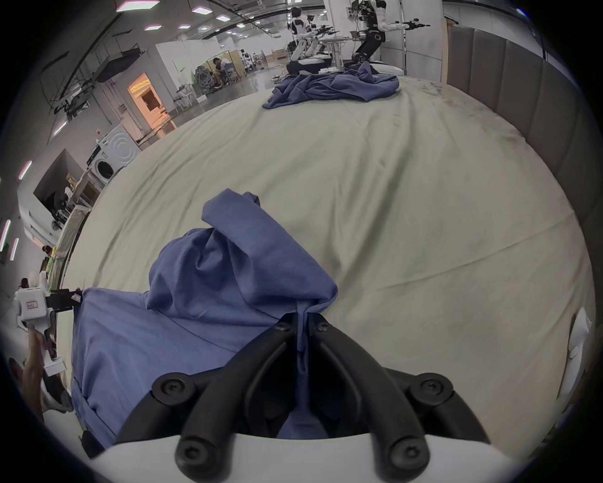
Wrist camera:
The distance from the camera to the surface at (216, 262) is 12.3 centimeters.
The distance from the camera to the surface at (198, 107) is 334.1 centimeters.
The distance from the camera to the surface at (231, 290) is 12.5 centimeters.
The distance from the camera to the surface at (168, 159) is 34.5 centimeters.
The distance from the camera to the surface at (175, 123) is 319.3 centimeters.
